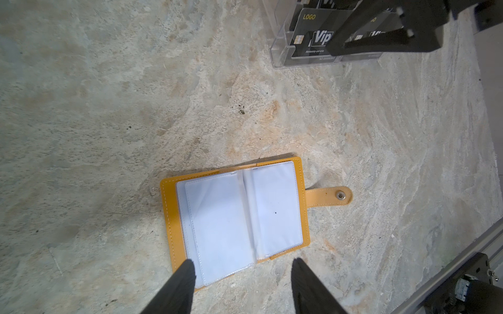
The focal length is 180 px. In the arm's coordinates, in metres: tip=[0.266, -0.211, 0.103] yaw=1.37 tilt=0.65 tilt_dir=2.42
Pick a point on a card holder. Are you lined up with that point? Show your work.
Card holder: pixel (236, 214)
Where the gripper would land if lowered straight down: (214, 226)
Error right in the image ~ 0.023 m
Error up in the image ~ 0.010 m
Image right, in the arm's axes = (cos(yaw), sin(yaw)) = (cos(1.37), sin(1.37)) = (0.199, 0.980)
Image up, in the arm's axes = (-sin(yaw), cos(yaw)) = (-0.980, 0.199)
Move = error right * image right + error up * image up = 0.023 * (0.199, 0.980) + 0.010 * (-0.980, 0.199) = (-0.005, 0.025) m
Target = tip + move = (0.266, -0.211) + (-0.005, 0.025) = (0.261, -0.186) m
Distance to move = sqrt((-0.005)**2 + 0.025**2) = 0.025 m
Lined up (within 0.02 m)? 0.025 >= 0.02, so no
